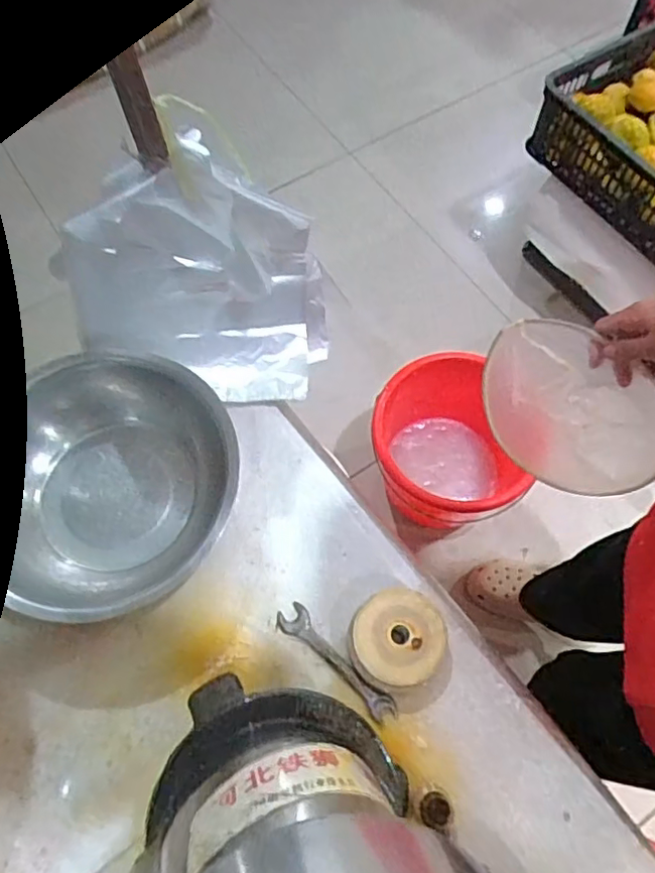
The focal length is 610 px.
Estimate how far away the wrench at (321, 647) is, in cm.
66.6
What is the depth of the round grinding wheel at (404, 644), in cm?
66.6
